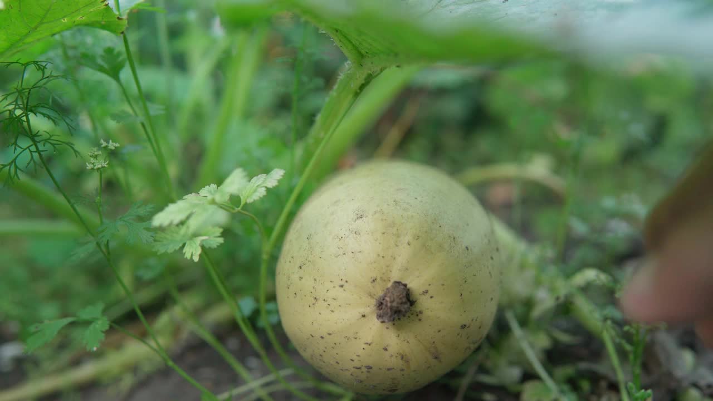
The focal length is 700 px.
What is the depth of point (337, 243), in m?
0.382
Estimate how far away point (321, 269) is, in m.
0.382
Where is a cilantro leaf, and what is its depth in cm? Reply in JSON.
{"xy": [187, 240], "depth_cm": 35.0}
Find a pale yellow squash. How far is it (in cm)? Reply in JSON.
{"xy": [394, 258], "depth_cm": 37.3}
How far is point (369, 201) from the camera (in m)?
0.394
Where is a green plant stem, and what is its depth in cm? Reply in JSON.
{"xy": [96, 243], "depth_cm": 38.0}
